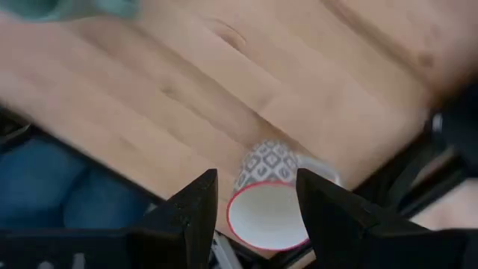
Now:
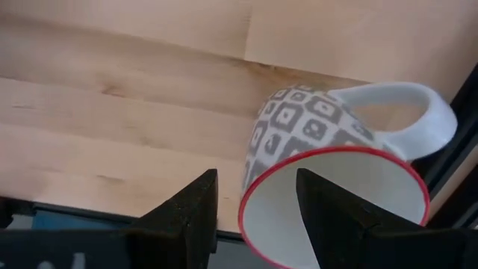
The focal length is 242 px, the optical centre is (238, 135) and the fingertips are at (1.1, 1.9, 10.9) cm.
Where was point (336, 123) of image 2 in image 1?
[294, 174]
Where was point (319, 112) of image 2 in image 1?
[288, 165]
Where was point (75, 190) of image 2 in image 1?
[94, 139]
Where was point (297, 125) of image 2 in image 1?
[276, 167]
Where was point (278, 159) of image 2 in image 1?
[264, 180]
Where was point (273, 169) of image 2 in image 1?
[260, 184]
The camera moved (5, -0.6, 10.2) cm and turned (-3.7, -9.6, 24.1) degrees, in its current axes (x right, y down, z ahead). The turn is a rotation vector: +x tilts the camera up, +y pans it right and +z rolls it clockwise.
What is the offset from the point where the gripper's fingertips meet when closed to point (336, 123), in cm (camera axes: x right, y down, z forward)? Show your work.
In image 1: (294, 174)
Lens distortion: small
Corrected for the turn = (294, 174) rotated by (3.7, 9.6, -24.1) degrees = (346, 124)
Parallax in x = 346 - 336 = 10 px
Pixels from centre = 346 - 238 = 108 px
Depth = (focal length × move right - pixels from centre × move ahead) / parallax = (242 × 5 - 108 × 10.2) / 10 = (1210 - 1101.6) / 10 = 108.4 / 10 = 10.8 cm
Right of the camera = (x - centre x) × depth / focal length = (336 - 238) × 10.8 / 242 = 4.4 cm
Down from the camera = (y - centre y) × depth / focal length = (123 - 135) × 10.8 / 242 = -0.5 cm
From the fingertips = (right, down, depth) - fingertips = (4.4, -0.5, 10.8) - (1.1, 1.9, 10.9) = (3.3, -2.4, -0.1) cm
Would the fingertips close on that exact spot? no
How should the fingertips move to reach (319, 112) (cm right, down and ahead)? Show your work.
In image 1: (288, 165)
Lens distortion: small, but the parallax is too slight for a reliable depth
Estimated depth ≈ 11.4 cm
Right of the camera = (x - centre x) × depth / focal length = (319 - 238) × 11.4 / 242 = 3.8 cm
Down from the camera = (y - centre y) × depth / focal length = (112 - 135) × 11.4 / 242 = -1.1 cm
From the fingertips = (right, down, depth) - fingertips = (3.8, -1.1, 11.4) - (1.1, 1.9, 10.9) = (2.7, -3.0, 0.5) cm
Would the fingertips close on that exact spot? no
